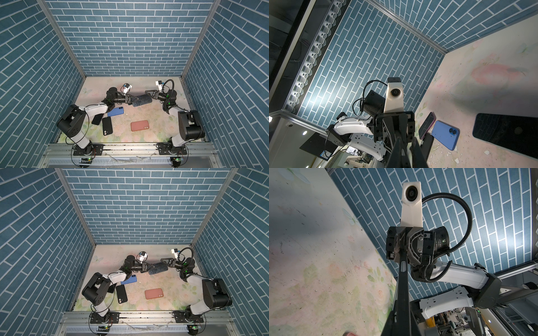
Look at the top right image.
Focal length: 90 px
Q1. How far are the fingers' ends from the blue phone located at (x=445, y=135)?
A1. 0.346 m

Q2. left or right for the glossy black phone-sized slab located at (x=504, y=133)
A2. right

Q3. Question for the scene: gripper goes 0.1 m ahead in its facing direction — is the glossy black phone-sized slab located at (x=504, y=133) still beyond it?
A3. no

